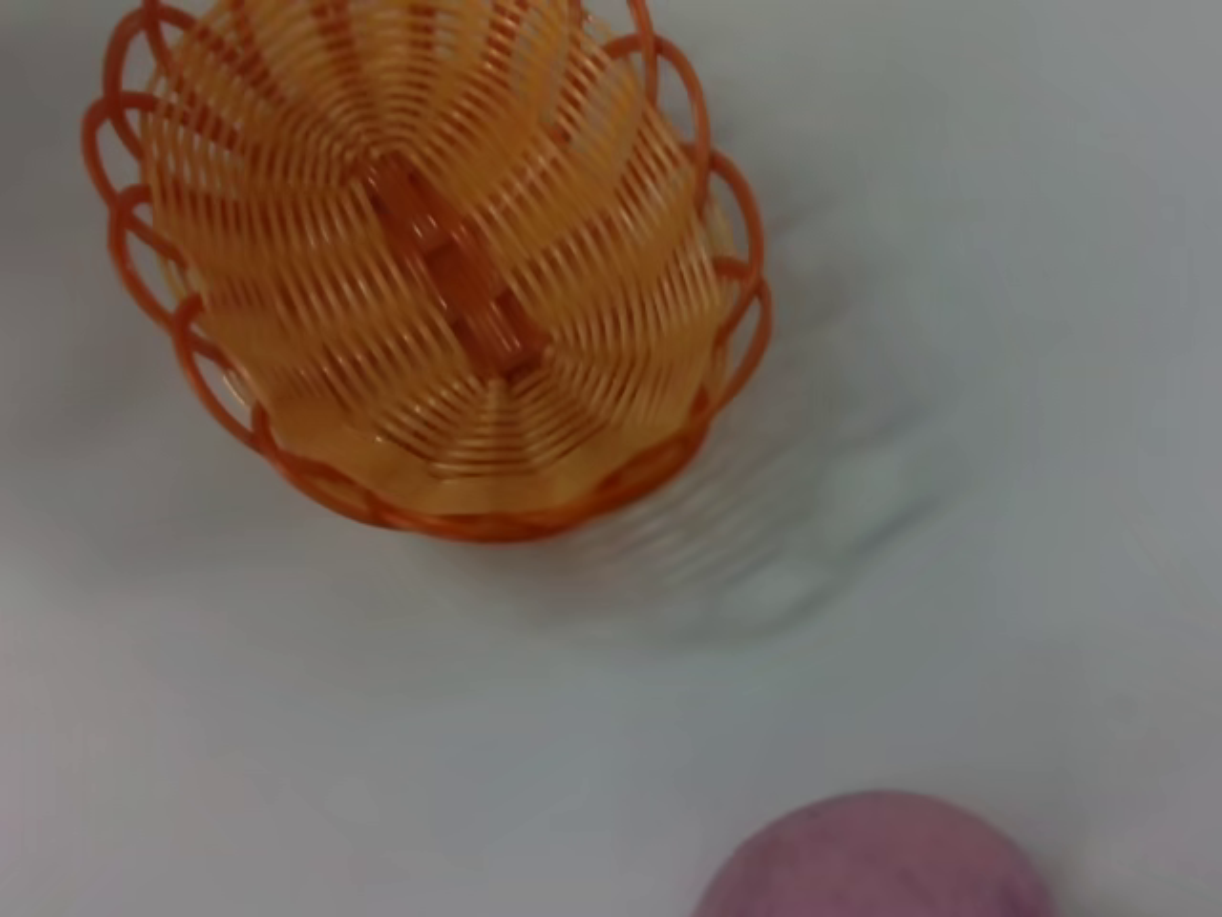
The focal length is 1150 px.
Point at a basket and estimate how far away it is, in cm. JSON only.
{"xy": [430, 220], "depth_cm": 28.3}
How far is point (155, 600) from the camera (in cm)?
25.2
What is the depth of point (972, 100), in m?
0.30
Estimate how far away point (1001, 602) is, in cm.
23.9
